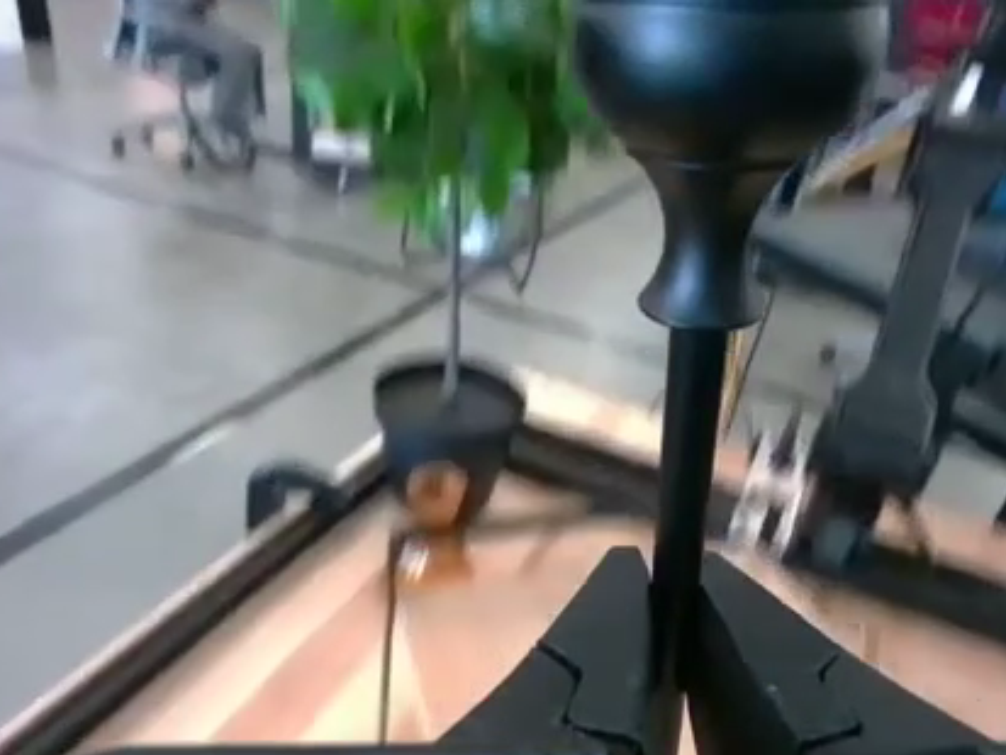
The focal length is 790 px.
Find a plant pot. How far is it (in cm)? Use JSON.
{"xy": [444, 434], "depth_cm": 57.3}
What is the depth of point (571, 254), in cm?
387.6
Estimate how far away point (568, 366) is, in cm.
283.7
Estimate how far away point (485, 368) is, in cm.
65.9
